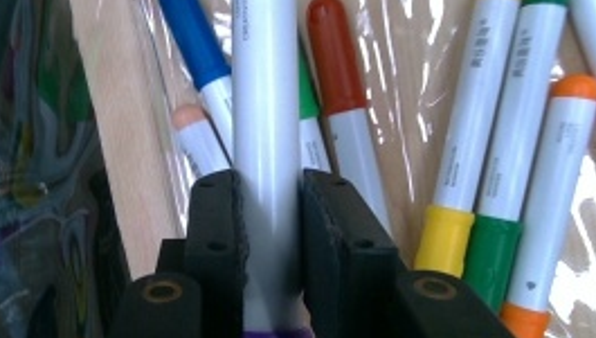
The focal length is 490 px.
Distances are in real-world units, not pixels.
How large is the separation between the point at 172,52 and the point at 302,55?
0.06 metres

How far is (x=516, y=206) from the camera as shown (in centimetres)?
19.6

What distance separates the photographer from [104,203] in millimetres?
218

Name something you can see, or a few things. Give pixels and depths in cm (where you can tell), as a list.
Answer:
- loose markers [493, 165]: 19.7 cm
- purple-capped marker [266, 109]

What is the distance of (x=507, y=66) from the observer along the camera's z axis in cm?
19.8

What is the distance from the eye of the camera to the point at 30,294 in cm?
23.6

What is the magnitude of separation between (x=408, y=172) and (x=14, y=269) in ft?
0.65

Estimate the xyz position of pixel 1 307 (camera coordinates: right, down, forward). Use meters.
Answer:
(-0.152, 0.071, 0.230)

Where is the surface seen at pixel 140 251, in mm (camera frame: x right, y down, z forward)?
(-71, 37, 212)

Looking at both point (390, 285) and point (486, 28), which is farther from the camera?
point (486, 28)

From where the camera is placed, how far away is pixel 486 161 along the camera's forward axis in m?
0.20

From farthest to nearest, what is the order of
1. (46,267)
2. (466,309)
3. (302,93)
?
(46,267) > (302,93) > (466,309)

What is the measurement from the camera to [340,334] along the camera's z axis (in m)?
0.08

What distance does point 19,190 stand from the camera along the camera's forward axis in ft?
0.79

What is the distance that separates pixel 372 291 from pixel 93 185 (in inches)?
7.13

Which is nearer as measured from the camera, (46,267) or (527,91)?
(527,91)

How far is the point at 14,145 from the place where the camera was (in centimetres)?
24.6

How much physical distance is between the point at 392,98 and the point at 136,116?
109mm
